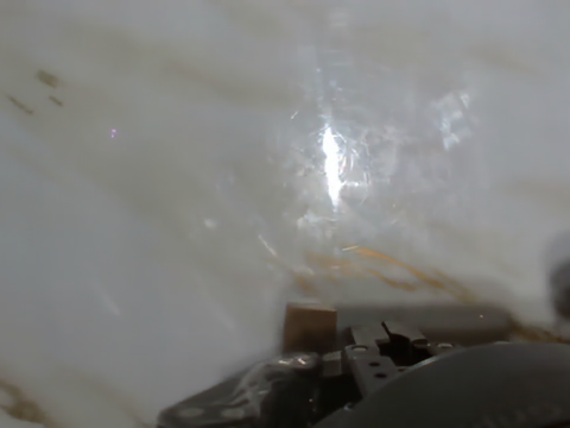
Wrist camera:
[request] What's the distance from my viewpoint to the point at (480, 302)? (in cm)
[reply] Depth: 22.0 cm.
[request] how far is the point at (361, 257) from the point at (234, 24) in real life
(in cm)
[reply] Estimated: 11.5 cm.
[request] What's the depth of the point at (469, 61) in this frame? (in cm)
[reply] Around 22.6 cm.
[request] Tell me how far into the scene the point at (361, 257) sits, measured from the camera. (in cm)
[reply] The point at (361, 257) sits about 22.5 cm away.
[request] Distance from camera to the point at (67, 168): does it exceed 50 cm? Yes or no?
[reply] No
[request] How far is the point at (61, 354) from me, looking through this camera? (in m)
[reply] It's 0.233 m away.
